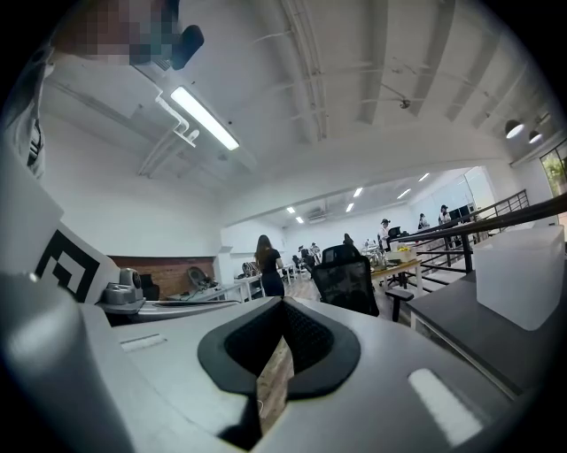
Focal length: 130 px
Question: Distance of the point at column 386, row 267 from camera < 0.6 meters?
Options: Yes | No
Answer: No

Question: For this image, determine the depth of the point at column 178, row 287.
Options: 1.97 meters | 1.20 meters
Answer: 1.97 meters

Question: So how far away from us is the point at column 331, row 199 in this picture?
Options: 2.91 meters | 9.22 meters | 5.18 meters
Answer: 5.18 meters

Question: Could you estimate how far the point at column 205, row 239 is from the camera?
Options: 1.01 meters | 2.75 meters | 1.67 meters
Answer: 2.75 meters

Question: Distance of the point at column 216, row 175 from camera < 1.3 meters?
Options: No | Yes
Answer: No

Question: Depth to the point at column 276, row 180, please.
Options: 1.37 meters | 2.84 meters
Answer: 2.84 meters

